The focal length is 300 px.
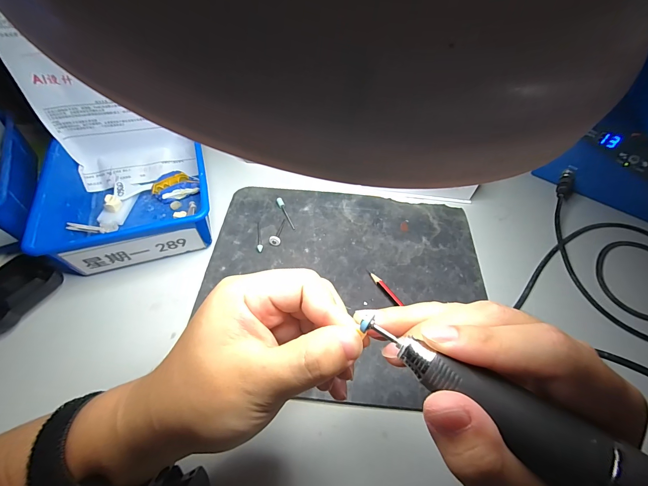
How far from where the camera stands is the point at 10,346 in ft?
0.910

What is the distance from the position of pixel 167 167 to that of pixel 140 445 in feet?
1.098

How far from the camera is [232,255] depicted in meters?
0.329

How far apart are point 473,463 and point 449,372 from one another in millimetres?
29

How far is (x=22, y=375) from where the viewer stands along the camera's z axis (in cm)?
28.8

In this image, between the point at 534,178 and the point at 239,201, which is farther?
the point at 534,178

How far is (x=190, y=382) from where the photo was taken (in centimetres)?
13.6

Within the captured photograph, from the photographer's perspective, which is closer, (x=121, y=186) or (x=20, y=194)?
(x=20, y=194)

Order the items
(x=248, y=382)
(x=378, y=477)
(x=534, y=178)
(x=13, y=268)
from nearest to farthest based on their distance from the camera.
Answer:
(x=248, y=382)
(x=378, y=477)
(x=13, y=268)
(x=534, y=178)

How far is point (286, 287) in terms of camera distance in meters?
0.155

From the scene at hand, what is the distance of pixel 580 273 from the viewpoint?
0.340 meters

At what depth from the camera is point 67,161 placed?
0.340 metres

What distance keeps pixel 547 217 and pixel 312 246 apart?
11.72 inches

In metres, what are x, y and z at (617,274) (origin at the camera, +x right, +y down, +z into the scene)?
(0.336, 0.036, 0.341)

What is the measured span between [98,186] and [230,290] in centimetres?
32.9

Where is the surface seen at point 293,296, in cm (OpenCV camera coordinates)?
(-1.6, 2.8, 15.5)

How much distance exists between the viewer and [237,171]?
414 millimetres

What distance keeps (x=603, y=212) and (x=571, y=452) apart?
0.424 m

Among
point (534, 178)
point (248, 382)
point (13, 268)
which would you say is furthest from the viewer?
point (534, 178)

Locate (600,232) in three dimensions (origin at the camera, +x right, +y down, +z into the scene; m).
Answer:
(0.348, -0.013, 0.374)

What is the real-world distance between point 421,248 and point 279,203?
0.179 metres

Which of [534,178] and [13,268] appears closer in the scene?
[13,268]

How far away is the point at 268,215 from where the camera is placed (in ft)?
1.197
